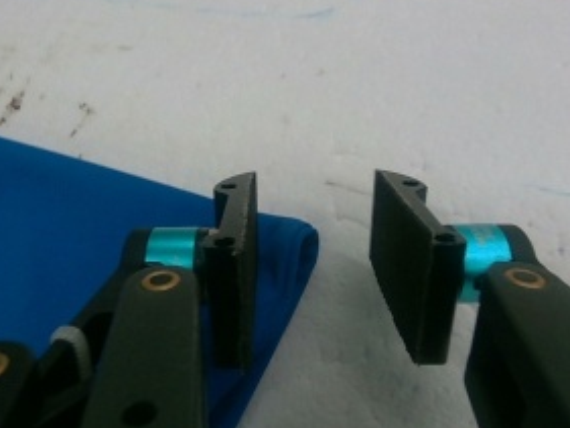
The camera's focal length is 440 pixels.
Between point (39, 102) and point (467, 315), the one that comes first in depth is point (467, 315).
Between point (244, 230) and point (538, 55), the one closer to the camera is point (244, 230).
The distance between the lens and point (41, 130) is 0.153 metres.
